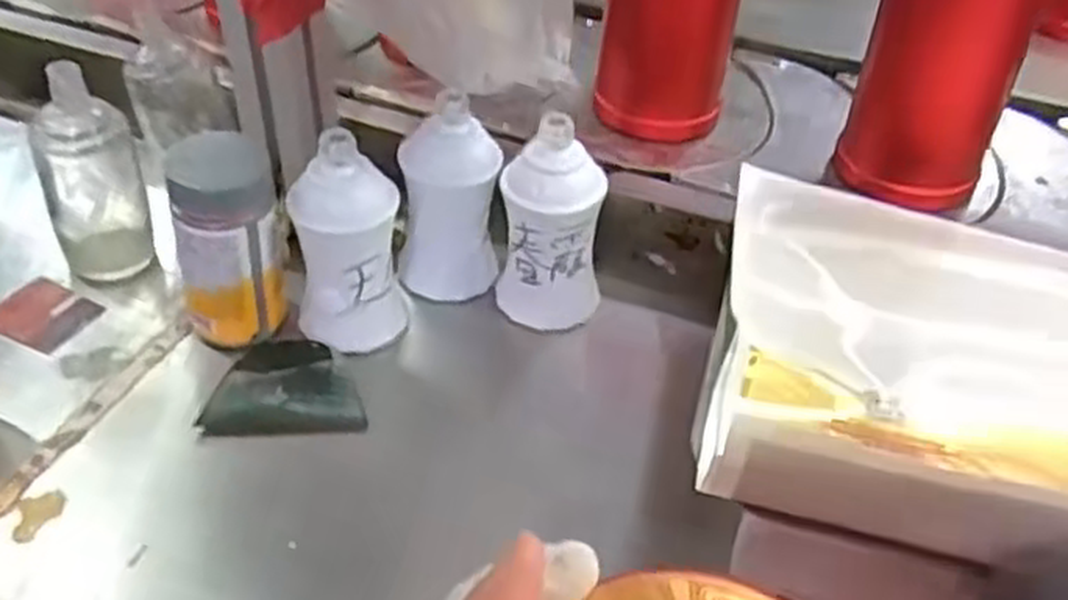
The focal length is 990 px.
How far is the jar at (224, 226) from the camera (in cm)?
51.3
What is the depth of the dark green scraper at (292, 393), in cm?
51.7
